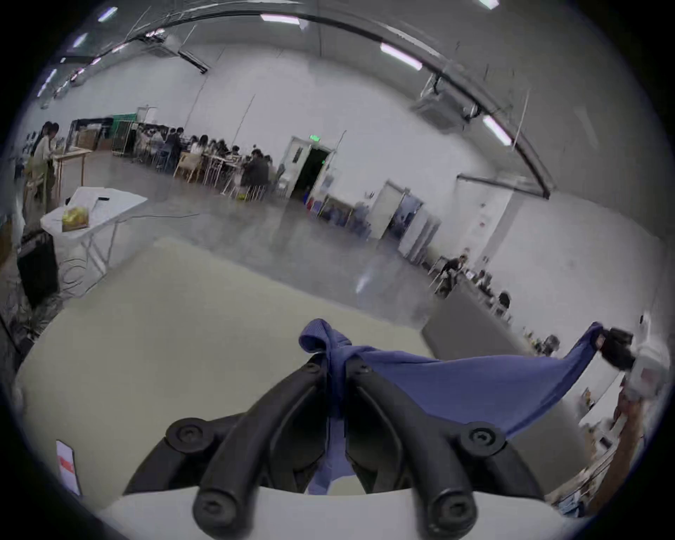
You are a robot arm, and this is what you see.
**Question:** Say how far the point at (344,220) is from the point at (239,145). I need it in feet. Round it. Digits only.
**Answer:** 15

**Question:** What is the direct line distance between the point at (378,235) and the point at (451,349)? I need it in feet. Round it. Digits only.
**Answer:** 22

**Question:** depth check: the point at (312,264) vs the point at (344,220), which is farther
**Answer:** point at (344,220)

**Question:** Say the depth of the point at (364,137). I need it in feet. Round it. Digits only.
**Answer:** 19

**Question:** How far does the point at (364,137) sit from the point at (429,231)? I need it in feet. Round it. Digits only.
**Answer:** 13

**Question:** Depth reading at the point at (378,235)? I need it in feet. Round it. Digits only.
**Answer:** 24

